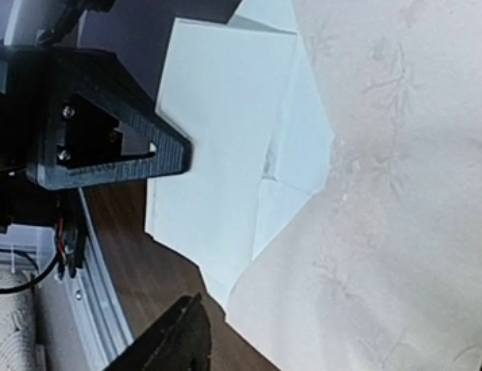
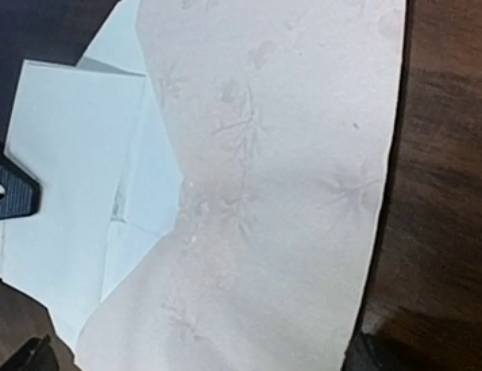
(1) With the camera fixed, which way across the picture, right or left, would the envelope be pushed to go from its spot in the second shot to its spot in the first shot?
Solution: right
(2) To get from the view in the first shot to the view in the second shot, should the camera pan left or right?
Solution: right
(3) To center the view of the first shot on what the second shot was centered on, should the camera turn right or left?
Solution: right
